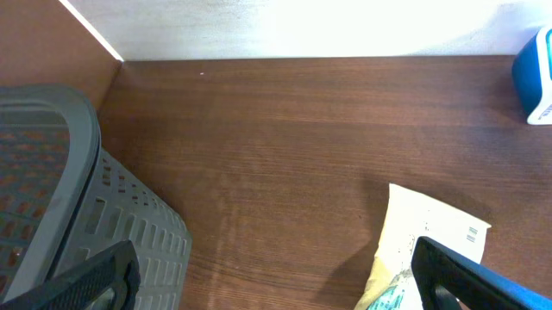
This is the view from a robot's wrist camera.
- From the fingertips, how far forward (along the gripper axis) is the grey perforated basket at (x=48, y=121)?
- About 17.0 centimeters.
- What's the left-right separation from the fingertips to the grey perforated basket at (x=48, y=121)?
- 20.9 centimeters left.
